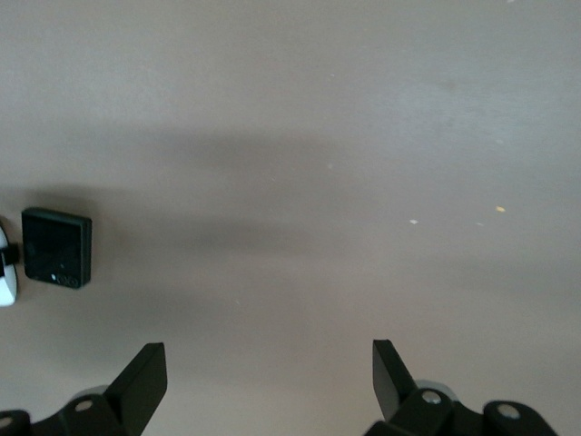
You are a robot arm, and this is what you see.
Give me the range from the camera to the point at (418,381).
0.389 metres
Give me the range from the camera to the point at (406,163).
0.333 metres
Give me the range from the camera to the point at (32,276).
0.401 metres
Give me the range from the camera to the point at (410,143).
0.327 metres
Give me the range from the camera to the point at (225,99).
0.338 metres
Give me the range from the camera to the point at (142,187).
0.373 metres
